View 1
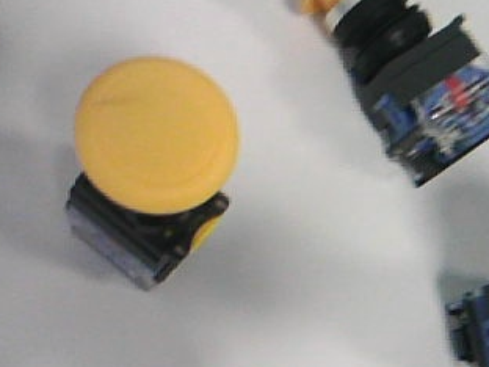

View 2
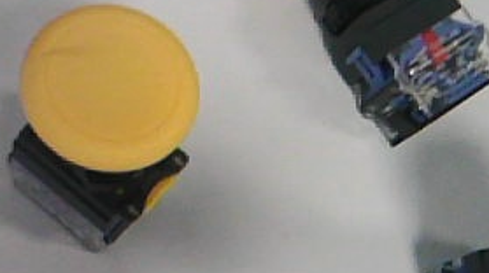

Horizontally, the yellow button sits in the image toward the left.
